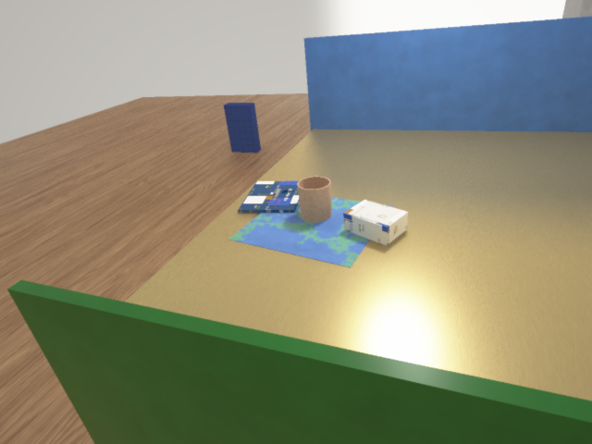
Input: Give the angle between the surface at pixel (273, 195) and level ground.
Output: 0 degrees
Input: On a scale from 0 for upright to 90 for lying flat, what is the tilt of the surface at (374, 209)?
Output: 90 degrees
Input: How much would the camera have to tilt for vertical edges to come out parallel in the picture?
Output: 29 degrees
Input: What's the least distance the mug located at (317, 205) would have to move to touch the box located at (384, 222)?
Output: 2.3in
